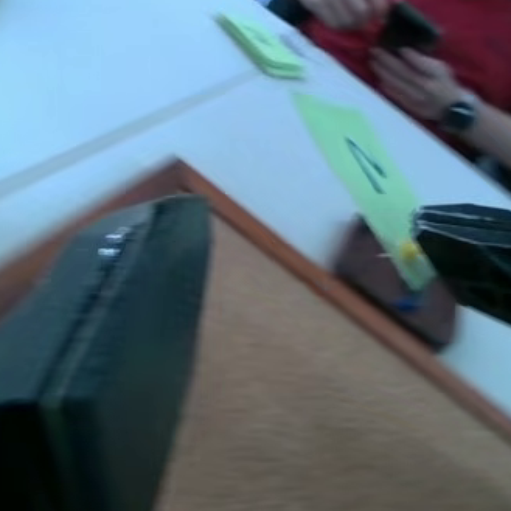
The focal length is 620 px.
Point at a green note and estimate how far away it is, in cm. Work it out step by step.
Pixel: (264, 45)
Edge pixels: (236, 19), (295, 78)
Size in the image = sqrt((295 - 236)^2 + (78 - 19)^2) = 83 px
Actual size: about 8.2 cm
Depth = focal length * actual size / size in the image = 620 * 8.2 / 83 = 61.3 cm
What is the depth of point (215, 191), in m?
0.337
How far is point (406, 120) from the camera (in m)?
0.738
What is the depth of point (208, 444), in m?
0.217
